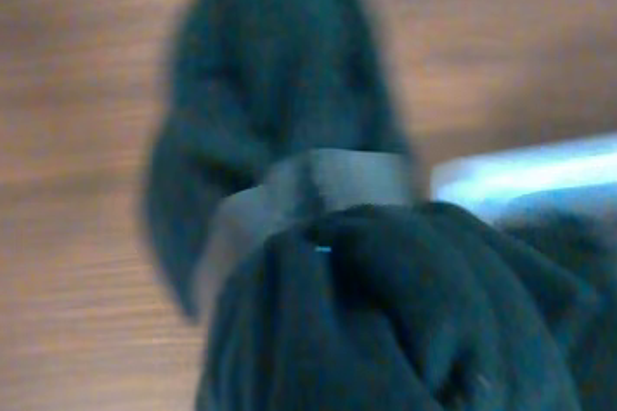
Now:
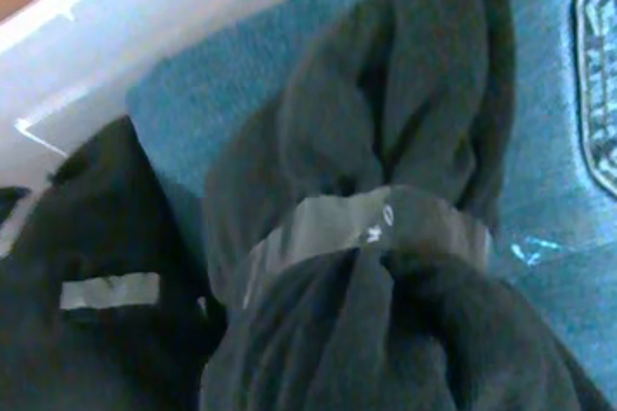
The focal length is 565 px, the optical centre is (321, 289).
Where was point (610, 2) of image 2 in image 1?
out of view
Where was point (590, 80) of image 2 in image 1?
out of view
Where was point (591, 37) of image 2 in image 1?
out of view
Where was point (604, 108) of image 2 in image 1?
out of view
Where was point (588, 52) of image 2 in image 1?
out of view
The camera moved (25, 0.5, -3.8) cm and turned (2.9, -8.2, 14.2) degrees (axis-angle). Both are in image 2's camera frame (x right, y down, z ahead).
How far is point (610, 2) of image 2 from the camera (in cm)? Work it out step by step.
Same point in image 1: out of view, so can't triangulate
Depth by eye ≈ 19.7 cm
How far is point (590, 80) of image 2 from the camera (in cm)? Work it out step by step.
Same point in image 1: out of view, so can't triangulate
Depth by eye ≈ 19.6 cm
